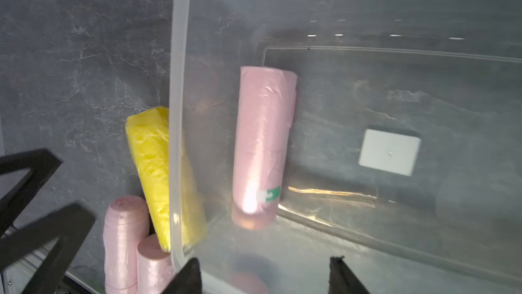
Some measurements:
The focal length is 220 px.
- Which way should the gripper drift, right or left, to bump into the yellow roll seen at <147, 125>?
= left
- Seen from the wrist camera, if the pink cylindrical plastic trash-bag roll seen at <156, 271> were carried over to a box held by the gripper, which way would the pink cylindrical plastic trash-bag roll seen at <156, 271> move, left or right?
= right
